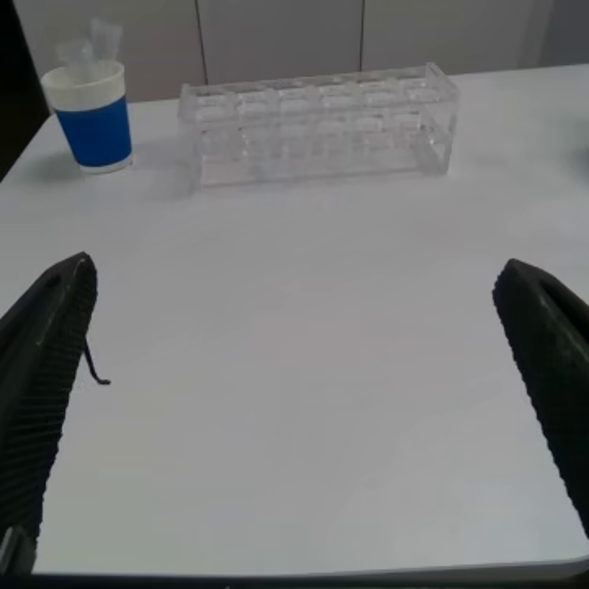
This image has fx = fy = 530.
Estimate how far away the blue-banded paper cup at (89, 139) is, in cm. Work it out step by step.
Real span ≈ 8.5 cm
Opposite edges: (83, 84), (94, 172)
Span in the image = √((94 − 83)² + (172 − 84)²) = 89 px
Depth = focal length × real span ÷ span in the image = 530 × 8.5 ÷ 89 = 50.6 cm
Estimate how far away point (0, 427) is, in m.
0.074
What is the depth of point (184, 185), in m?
0.497
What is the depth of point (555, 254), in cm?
37.7
